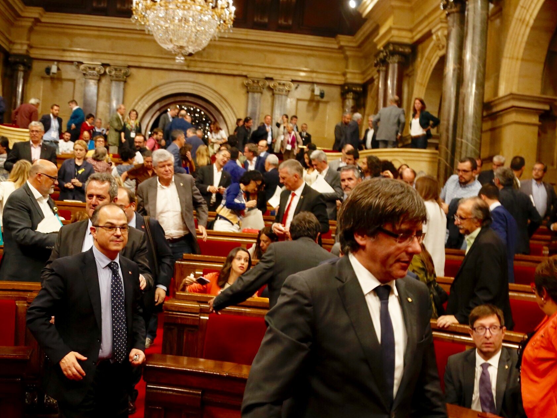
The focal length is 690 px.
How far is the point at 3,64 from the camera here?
1931 centimetres

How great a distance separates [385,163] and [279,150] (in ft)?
32.8

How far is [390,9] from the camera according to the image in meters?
17.2

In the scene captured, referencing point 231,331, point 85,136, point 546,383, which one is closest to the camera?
point 546,383

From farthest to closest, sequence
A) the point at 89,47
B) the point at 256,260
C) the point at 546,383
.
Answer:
the point at 89,47, the point at 256,260, the point at 546,383

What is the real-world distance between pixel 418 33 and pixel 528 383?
14.7m

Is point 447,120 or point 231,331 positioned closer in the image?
point 231,331

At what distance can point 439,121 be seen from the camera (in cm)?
1447

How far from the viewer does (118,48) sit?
20286 mm

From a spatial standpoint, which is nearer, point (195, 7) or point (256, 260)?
point (256, 260)

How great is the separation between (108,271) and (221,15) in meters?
10.8

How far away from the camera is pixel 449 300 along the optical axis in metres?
4.15

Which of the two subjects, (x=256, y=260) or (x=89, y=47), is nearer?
(x=256, y=260)

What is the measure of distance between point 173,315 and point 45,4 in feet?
59.8

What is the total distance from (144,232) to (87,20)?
58.0ft

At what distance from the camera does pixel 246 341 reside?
390cm

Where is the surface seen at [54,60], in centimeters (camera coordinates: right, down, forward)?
(-652, -430, 2009)

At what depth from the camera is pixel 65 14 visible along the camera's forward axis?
66.0 ft

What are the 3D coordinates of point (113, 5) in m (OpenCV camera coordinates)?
(-4.82, -5.91, 20.26)

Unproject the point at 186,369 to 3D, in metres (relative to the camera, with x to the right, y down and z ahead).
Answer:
(-0.42, 0.74, 3.12)

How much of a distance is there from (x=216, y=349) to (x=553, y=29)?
919 centimetres

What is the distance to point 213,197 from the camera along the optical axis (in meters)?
10.4

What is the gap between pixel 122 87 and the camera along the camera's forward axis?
20.3 m
